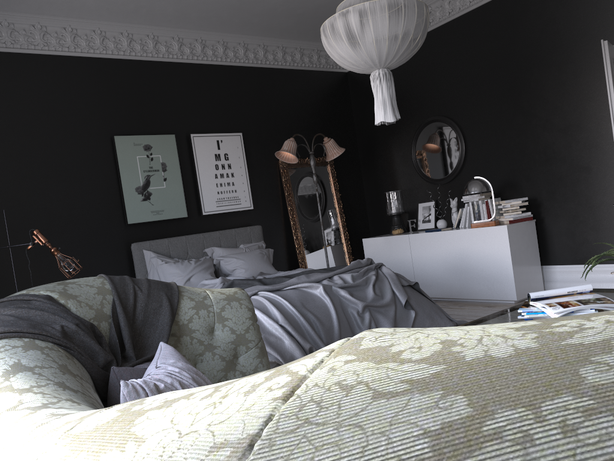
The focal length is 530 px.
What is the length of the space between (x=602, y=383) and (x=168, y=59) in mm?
7167

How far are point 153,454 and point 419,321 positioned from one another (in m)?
4.77

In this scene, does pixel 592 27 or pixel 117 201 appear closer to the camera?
pixel 592 27

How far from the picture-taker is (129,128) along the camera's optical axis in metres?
6.44

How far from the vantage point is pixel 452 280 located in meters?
6.54

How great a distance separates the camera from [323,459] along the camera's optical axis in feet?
0.91

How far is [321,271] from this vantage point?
17.7ft

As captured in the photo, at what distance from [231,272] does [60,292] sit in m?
4.42

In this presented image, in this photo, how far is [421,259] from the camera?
691 centimetres

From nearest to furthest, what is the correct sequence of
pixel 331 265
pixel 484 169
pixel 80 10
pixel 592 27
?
pixel 592 27, pixel 80 10, pixel 484 169, pixel 331 265

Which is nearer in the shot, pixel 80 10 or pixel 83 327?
pixel 83 327

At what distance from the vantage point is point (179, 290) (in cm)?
255

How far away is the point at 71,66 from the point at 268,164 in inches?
109

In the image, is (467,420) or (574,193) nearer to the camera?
(467,420)

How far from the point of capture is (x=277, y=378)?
1.25ft

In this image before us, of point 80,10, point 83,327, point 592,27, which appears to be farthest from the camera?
point 80,10

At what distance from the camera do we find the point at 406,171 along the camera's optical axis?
25.5 feet

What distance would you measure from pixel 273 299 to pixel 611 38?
426 centimetres

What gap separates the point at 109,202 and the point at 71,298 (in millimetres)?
4504

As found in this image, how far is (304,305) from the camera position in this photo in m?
4.49

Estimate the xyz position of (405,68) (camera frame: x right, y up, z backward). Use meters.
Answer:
(1.39, 2.45, -7.53)

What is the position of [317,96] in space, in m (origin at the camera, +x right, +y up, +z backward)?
(0.16, 2.21, -8.13)

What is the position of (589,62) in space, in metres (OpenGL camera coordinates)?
(2.94, 1.86, -5.52)
